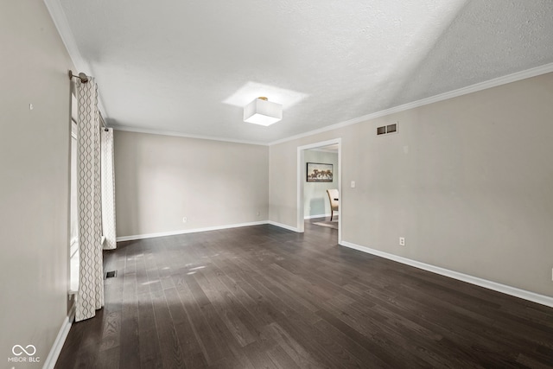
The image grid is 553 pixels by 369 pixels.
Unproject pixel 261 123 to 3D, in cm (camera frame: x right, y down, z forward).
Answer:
(-22, -91, 317)

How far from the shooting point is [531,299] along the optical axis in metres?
2.23

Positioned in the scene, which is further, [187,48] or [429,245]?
[429,245]

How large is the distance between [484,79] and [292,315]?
3326mm

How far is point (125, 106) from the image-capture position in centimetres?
331

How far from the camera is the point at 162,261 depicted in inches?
133

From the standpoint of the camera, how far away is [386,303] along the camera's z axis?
87.0 inches

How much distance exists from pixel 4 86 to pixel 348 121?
414 cm

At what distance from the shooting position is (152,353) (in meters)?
1.58

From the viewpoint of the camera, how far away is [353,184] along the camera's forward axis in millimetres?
4035

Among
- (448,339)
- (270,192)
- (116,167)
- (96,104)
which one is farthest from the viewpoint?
(270,192)

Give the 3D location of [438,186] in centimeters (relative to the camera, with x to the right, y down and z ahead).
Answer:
(222, 2, 293)

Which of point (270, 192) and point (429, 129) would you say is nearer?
point (429, 129)

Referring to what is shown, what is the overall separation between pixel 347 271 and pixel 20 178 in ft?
10.6

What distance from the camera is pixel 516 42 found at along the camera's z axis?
1.81m

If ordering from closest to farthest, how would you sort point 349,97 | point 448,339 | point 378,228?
1. point 448,339
2. point 349,97
3. point 378,228

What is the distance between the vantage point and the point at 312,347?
163cm

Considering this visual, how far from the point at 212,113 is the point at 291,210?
3075 millimetres

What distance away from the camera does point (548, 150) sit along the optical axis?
217cm

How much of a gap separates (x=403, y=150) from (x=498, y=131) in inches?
41.1

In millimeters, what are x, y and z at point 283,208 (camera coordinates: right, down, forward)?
(201, 664, 5859)

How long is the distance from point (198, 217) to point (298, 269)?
320 cm

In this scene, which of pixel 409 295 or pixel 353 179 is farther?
pixel 353 179
